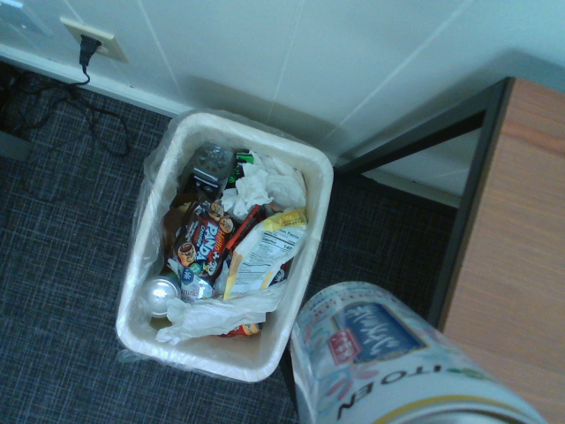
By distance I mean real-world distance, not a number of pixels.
Straight-line distance, pixel (196, 148) to pixel (547, 294): 490 mm.
Of the pair pixel (547, 294) and pixel (178, 332), the one farther out is pixel (178, 332).
Looking through the camera, pixel (530, 28) is about 334 mm away.
A straight line from pixel (530, 28) to pixel (178, 332) would be 548 mm long.
The distance separating pixel (408, 48) and pixel (253, 188) is roughly 342 mm.
